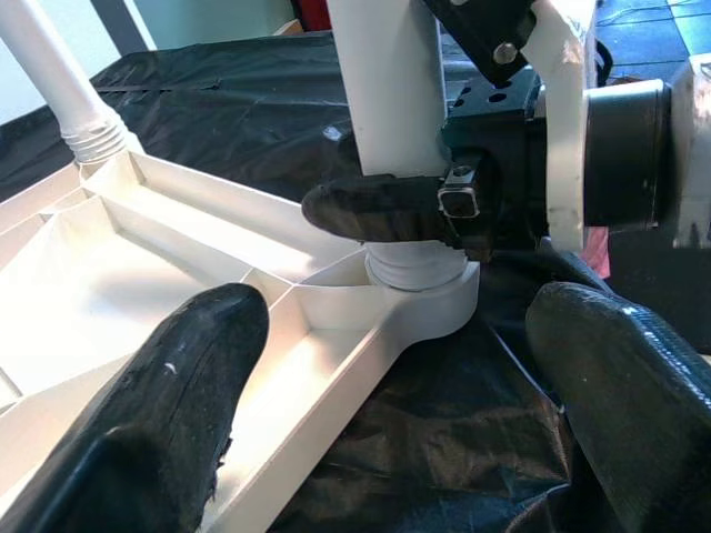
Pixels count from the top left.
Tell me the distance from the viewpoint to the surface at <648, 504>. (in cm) 6.6 cm
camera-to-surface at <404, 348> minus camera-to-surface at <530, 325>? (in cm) 9.5 cm
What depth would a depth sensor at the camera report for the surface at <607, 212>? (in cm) 14.0 cm
